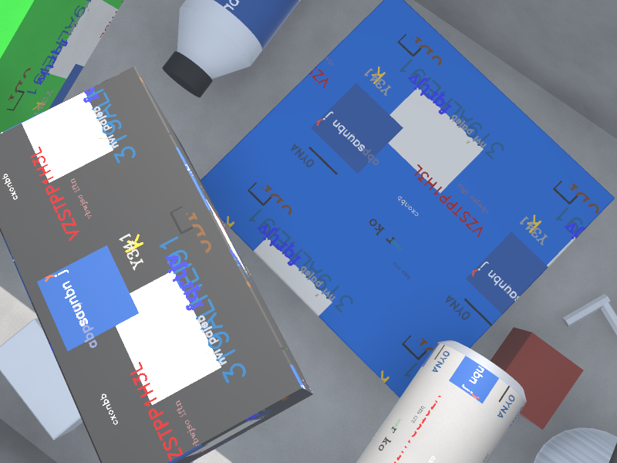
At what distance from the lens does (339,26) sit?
18.57 inches

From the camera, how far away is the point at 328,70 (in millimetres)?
402

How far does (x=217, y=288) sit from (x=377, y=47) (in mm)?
195

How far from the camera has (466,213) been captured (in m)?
0.392

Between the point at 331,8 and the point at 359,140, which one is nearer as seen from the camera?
the point at 359,140

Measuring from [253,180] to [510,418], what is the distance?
188mm

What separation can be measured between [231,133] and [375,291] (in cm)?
15.5

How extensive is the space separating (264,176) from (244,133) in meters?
0.080

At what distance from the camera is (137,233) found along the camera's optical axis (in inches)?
11.37

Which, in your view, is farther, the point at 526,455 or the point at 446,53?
the point at 526,455

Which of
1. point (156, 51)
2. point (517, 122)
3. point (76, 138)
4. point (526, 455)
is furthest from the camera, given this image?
point (156, 51)

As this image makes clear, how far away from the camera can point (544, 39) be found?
0.410m

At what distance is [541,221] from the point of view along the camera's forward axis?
39.1cm

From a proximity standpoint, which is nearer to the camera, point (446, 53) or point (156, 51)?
point (446, 53)

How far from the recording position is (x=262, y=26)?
42.9 cm

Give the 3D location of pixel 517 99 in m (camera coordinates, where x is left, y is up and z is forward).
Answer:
(-0.141, 0.089, 0.464)

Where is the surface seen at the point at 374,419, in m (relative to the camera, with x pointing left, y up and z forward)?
(-0.043, -0.122, 0.446)

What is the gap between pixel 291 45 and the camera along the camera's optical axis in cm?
47.1

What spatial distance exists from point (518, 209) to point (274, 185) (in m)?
0.140

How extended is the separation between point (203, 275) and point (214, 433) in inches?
2.47

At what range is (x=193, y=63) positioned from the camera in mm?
427

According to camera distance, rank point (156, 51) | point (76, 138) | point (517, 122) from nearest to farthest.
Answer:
point (76, 138)
point (517, 122)
point (156, 51)

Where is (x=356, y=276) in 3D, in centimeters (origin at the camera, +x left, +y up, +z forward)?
(-2.7, -2.6, 39.0)
